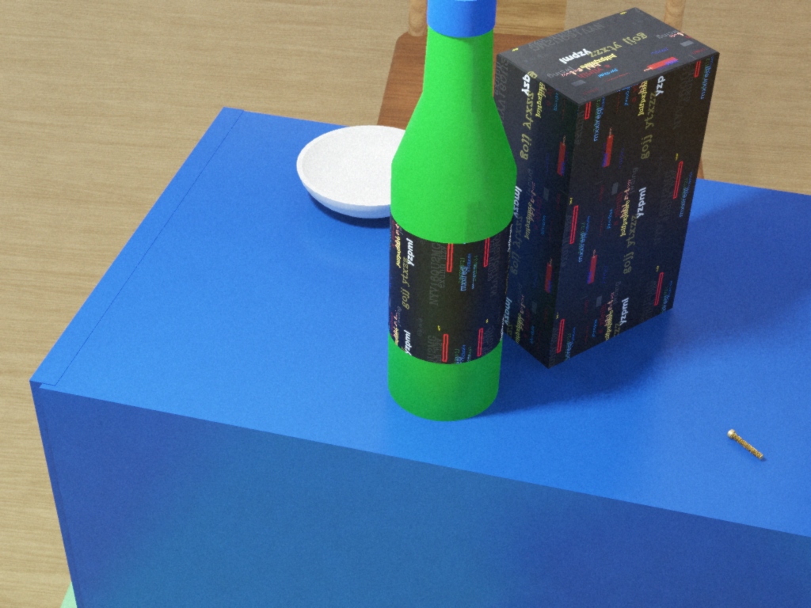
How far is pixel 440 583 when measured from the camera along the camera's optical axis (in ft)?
2.39

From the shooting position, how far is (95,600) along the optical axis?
2.682 ft

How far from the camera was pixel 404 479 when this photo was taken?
0.68m

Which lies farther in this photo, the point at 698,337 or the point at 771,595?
the point at 698,337

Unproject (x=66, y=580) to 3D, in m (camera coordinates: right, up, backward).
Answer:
(-0.451, -0.369, -1.774)

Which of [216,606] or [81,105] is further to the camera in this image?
[81,105]

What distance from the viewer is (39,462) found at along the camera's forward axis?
1.94 m

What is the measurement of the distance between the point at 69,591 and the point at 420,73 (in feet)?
3.71

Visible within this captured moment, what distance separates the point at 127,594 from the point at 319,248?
0.24 meters

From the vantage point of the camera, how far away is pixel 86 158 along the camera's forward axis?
101.72 inches

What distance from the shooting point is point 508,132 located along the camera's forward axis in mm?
681

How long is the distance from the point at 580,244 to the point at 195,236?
0.26 m

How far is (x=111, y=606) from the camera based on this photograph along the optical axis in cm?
81.7

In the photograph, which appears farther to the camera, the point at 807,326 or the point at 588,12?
the point at 588,12

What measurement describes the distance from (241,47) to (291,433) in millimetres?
2372

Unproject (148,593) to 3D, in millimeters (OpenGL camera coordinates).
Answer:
(-154, -174, -799)

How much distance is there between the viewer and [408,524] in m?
0.70
